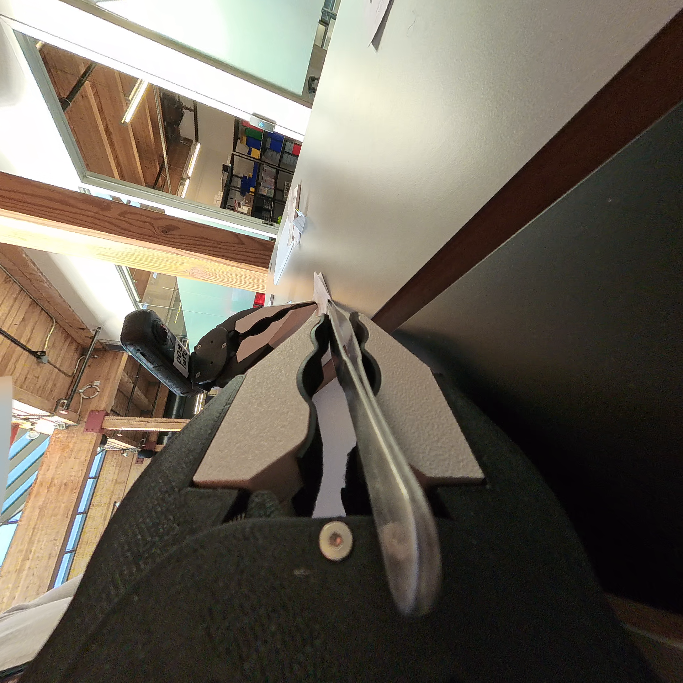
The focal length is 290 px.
- Estimate how far the surface at (x=347, y=23) lies from the surface at (x=562, y=350) in the physical scene. Answer in m. Just the number.
= 0.52
- From where this photo was taken, how far away is the surface at (x=91, y=98)? Answer in m. Just the number.
= 3.51
- What is the distance between the surface at (x=499, y=315) and the surface at (x=115, y=366), measured point to point? Answer in m. Just the number.
= 6.34
- depth from camera for the surface at (x=499, y=315)
Answer in m. Just the number.
= 0.09
